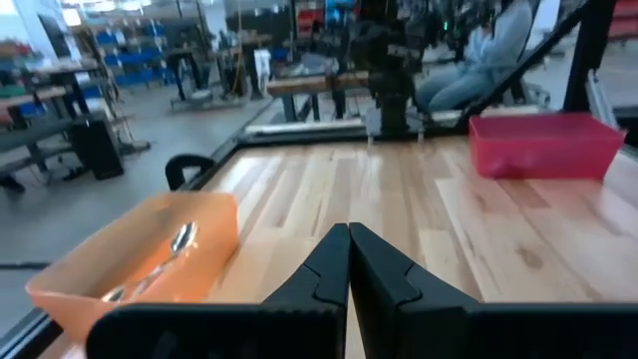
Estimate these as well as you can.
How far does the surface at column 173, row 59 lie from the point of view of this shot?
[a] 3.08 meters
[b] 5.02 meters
[b]
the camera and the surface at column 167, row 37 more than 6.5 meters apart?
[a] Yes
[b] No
[b]
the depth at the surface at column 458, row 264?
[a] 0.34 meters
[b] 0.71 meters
[a]
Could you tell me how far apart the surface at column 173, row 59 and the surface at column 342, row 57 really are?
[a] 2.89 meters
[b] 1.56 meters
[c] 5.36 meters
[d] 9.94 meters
[c]
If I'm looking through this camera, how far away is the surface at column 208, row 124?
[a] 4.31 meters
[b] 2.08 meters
[a]
